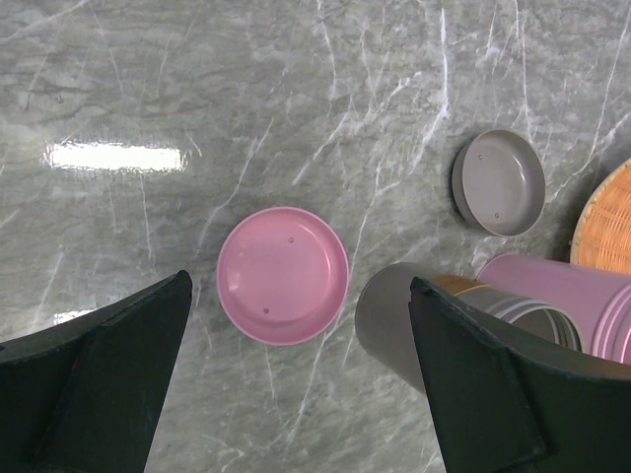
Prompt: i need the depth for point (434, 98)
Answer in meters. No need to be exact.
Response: That's 0.38m.

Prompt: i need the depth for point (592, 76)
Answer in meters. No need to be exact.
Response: That's 0.46m.

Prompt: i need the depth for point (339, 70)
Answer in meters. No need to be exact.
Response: That's 0.34m.

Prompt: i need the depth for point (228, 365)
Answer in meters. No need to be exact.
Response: That's 0.34m.

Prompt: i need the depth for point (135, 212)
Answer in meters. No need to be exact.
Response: That's 0.29m.

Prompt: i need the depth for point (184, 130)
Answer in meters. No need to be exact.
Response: That's 0.30m.

